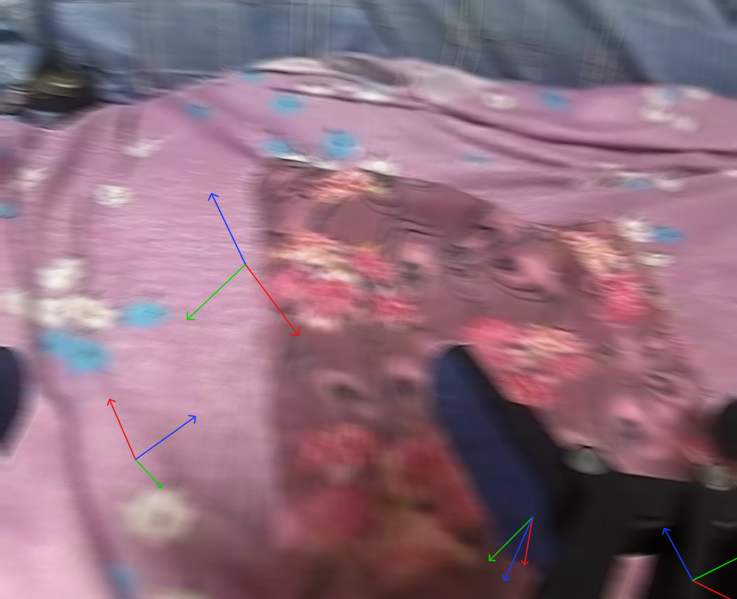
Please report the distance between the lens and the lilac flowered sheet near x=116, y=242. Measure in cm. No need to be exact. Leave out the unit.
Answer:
28
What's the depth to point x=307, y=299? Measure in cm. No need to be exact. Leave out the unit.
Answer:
22
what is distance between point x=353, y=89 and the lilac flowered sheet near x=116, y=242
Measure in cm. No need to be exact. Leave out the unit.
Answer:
23
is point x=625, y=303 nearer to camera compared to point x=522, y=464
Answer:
no
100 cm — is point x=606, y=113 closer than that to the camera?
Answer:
yes
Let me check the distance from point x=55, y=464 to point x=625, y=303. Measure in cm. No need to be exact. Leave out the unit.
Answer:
28
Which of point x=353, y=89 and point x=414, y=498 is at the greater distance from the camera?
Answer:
point x=353, y=89
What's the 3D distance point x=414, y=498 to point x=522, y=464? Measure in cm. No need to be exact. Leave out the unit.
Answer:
10
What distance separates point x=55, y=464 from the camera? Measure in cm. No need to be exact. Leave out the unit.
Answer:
19
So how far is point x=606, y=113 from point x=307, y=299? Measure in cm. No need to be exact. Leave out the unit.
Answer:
35
